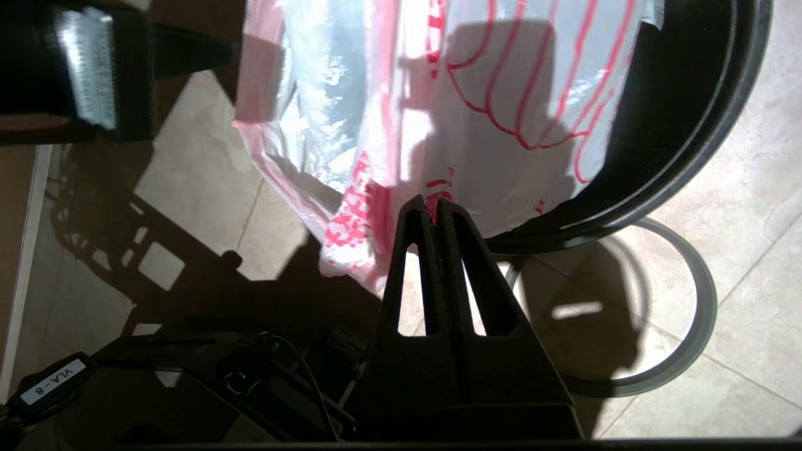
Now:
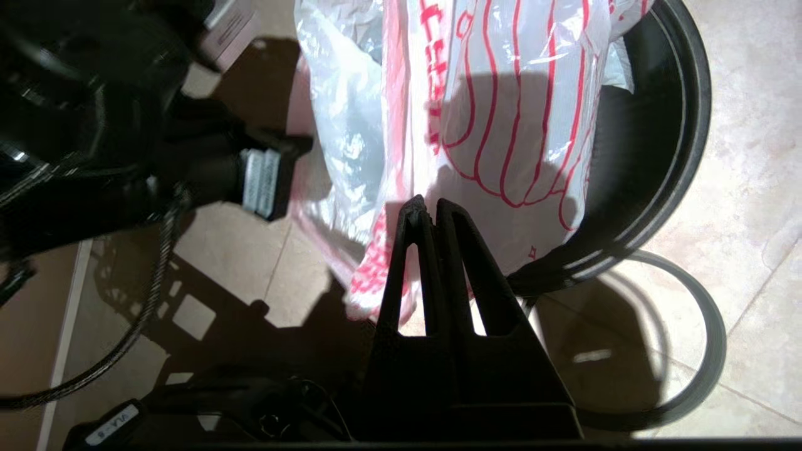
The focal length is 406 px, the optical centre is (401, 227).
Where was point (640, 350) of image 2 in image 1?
[626, 317]
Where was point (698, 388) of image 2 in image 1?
[681, 359]
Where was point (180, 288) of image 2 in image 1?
[145, 235]
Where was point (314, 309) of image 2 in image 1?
[290, 262]
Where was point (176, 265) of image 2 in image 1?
[140, 210]
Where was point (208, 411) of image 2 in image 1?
[168, 367]
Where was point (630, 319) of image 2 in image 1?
[619, 284]
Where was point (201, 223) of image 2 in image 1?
[167, 163]
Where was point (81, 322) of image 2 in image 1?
[38, 267]
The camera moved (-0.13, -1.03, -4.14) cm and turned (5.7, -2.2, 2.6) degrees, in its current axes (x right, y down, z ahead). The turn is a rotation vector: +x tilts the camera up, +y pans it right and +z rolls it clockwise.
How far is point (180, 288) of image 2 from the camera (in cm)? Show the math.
Same point in image 1: (145, 235)
Lens distortion: small
Without the rotation = (145, 235) rotated by (-5.7, 2.2, -2.6) degrees = (166, 286)
Parallax in x = 166 - 180 = -14 px
Pixels from centre = 166 - 401 = -235 px
Depth = (focal length × move right - pixels from centre × move ahead) / parallax = (406 × (-0.13) - (-235) × (-4.14)) / (-14) = (-52.78 - 972.9) / (-14) = -1025.68 / (-14) = 73.3 cm
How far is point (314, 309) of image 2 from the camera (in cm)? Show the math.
Same point in image 1: (290, 262)
Lens distortion: small
Without the rotation = (290, 262) rotated by (-5.7, 2.2, -2.6) degrees = (308, 307)
Parallax in x = 308 - 314 = -6 px, too small to triangulate
Depth ≈ 66.2 cm
